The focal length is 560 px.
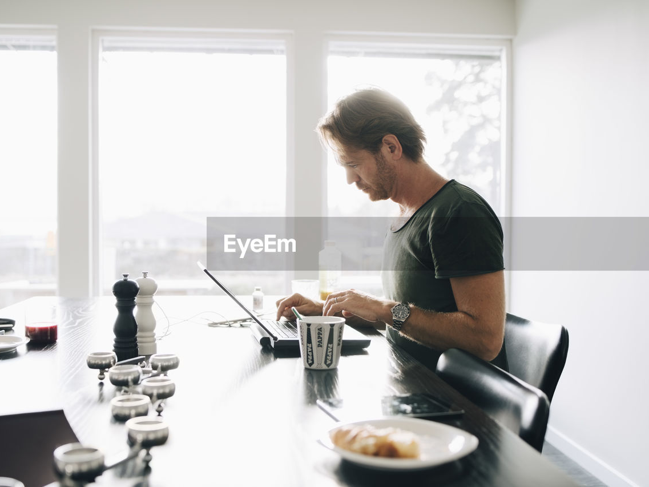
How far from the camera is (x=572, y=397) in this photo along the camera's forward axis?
9.04 feet

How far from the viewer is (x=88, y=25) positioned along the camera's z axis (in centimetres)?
319

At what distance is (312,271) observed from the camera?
3.38 m

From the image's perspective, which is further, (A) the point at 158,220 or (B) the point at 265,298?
(A) the point at 158,220

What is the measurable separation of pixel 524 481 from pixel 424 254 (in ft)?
2.94

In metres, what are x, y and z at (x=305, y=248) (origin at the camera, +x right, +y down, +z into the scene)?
(-0.12, 0.03, 3.37)

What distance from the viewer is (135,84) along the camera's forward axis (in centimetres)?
335

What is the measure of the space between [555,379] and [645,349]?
4.23ft

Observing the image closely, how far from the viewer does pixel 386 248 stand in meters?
1.77

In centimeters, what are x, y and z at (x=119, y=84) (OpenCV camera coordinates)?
(-123, -96, 334)

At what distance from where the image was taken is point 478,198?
4.77 feet

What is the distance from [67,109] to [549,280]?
112 inches

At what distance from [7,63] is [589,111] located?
3.21 metres

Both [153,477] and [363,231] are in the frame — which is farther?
[363,231]

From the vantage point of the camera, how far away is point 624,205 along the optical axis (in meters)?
2.36

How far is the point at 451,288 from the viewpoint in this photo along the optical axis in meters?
1.46

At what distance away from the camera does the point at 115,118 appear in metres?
3.34

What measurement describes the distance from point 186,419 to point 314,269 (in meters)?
2.55

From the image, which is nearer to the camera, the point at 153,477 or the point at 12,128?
the point at 153,477

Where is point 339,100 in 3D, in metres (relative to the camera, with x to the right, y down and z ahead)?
(0.05, -0.43, 1.67)

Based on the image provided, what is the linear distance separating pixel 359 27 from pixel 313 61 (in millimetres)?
346

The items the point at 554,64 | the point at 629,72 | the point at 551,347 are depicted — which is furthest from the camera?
the point at 554,64

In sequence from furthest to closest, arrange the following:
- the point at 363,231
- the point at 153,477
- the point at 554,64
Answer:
the point at 363,231, the point at 554,64, the point at 153,477
